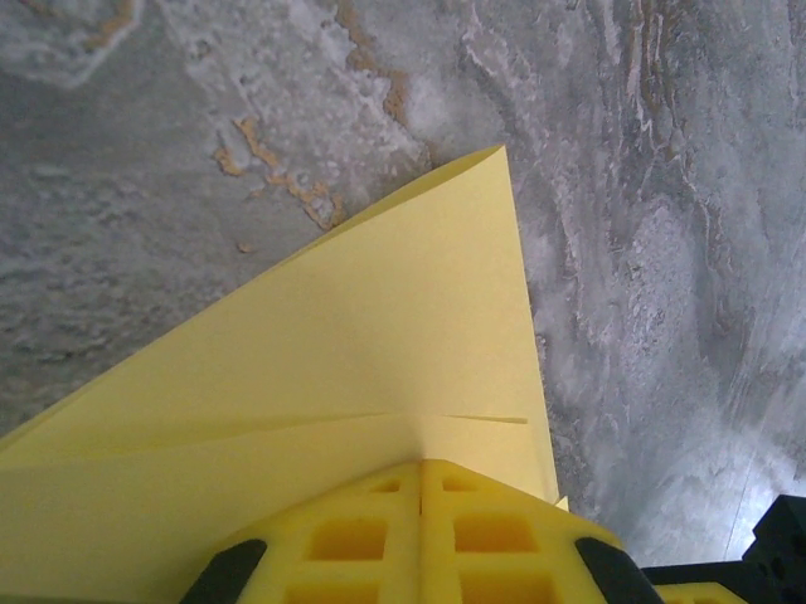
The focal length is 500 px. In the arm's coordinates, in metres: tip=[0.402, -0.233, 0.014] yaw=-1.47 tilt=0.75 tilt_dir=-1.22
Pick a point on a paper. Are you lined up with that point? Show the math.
Paper: pixel (379, 351)
Going straight down, the gripper lands at: (412, 486)
Error right in the picture ~ -0.009 m
Error up in the picture ~ 0.031 m
Picture right, in the arm's axes = (cos(yaw), sin(yaw)) = (cos(-1.47), sin(-1.47)) = (0.101, -0.995)
Picture up, in the arm's axes = (-sin(yaw), cos(yaw)) = (0.995, 0.101)
Move = error right * picture right + error up * picture up = -0.009 * (0.101, -0.995) + 0.031 * (0.995, 0.101) = (0.030, 0.012) m
Goal = tip + move = (0.402, -0.233) + (0.030, 0.012) = (0.432, -0.221) m
Distance to move = sqrt(0.030**2 + 0.012**2) = 0.032 m
Lined up (within 0.02 m)? 0.032 >= 0.02, so no
